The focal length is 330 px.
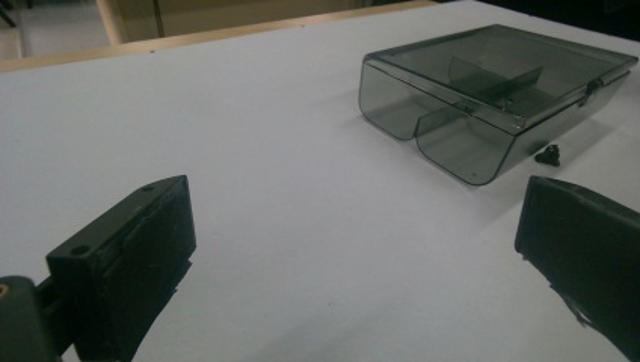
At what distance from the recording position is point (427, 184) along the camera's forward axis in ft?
0.704

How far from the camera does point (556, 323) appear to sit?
145 mm

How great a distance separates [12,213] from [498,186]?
0.289 metres

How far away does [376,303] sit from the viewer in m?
0.148

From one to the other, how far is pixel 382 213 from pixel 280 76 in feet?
0.666

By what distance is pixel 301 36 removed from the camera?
430 mm

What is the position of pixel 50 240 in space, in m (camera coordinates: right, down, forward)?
(-0.136, 0.030, 0.164)

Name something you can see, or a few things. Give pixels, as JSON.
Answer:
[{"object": "box", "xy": [489, 91]}]

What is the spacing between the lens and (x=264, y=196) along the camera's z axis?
198mm

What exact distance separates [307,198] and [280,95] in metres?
0.137

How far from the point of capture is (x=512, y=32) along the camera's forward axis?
1.057ft

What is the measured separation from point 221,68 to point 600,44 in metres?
0.524

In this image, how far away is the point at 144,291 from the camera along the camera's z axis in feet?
0.221

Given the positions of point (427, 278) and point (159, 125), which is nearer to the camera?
point (427, 278)

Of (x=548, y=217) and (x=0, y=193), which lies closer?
(x=548, y=217)

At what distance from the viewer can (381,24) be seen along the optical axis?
48.8cm

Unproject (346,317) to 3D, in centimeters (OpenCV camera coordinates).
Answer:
(1.1, 6.0, 14.3)

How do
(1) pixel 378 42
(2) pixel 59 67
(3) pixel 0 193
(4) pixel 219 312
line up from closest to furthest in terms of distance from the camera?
1. (4) pixel 219 312
2. (3) pixel 0 193
3. (2) pixel 59 67
4. (1) pixel 378 42
